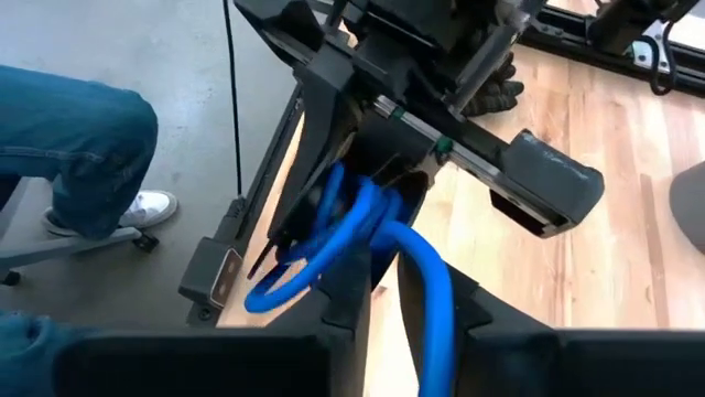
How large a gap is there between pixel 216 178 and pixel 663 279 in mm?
1128

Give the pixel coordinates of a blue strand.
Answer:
(432,303)

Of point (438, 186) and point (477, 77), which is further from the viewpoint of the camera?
point (438, 186)

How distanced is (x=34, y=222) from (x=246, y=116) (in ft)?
2.294

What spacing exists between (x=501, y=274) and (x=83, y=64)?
160.8cm

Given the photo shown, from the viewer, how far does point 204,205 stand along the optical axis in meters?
1.134

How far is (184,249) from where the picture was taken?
106.6cm

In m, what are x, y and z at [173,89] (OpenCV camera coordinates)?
(-0.658, -0.396, 1.313)

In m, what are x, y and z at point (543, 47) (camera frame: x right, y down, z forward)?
(0.270, -0.209, 0.495)

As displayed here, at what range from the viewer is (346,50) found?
0.151m

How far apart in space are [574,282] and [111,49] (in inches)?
65.46

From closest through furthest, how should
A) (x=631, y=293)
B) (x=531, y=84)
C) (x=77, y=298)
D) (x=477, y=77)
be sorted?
(x=477, y=77), (x=631, y=293), (x=531, y=84), (x=77, y=298)

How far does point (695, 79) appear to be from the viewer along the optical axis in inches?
19.19

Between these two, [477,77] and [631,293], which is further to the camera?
[631,293]

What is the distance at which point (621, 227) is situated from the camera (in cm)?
39.4

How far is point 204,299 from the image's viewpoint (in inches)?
10.40

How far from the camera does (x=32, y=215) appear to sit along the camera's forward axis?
1023mm

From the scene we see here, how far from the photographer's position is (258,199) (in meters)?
0.357
